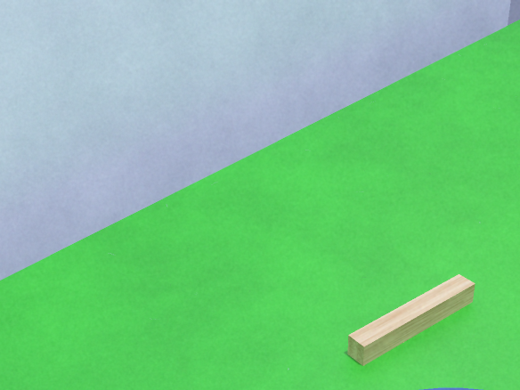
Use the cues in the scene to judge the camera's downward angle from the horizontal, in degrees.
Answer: 30°.
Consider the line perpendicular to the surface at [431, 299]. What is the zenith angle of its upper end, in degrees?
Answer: 0°.
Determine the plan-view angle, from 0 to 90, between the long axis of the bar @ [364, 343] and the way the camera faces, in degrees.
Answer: 54°.
